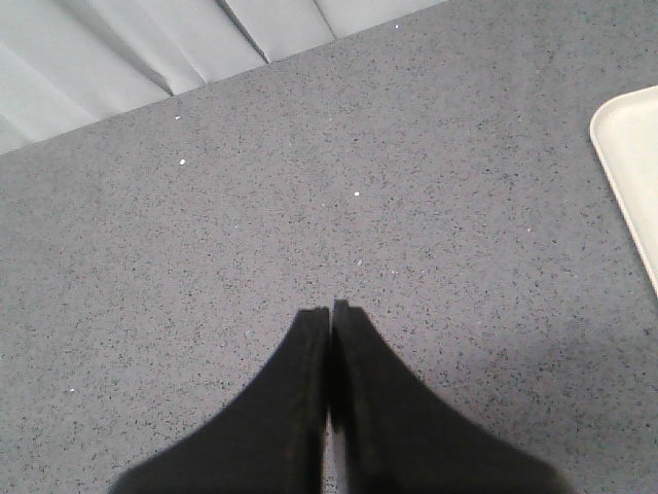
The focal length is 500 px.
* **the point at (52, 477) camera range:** 18.2 in
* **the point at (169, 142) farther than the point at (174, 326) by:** 5.4 in
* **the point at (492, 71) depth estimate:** 19.8 in
